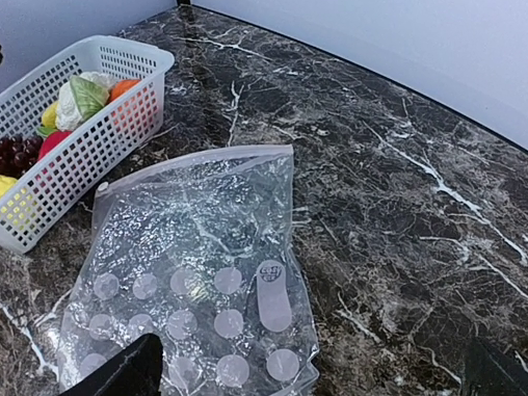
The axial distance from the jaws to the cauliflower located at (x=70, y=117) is 31.9 cm.
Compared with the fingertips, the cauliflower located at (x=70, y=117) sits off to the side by 31.5 cm to the left.
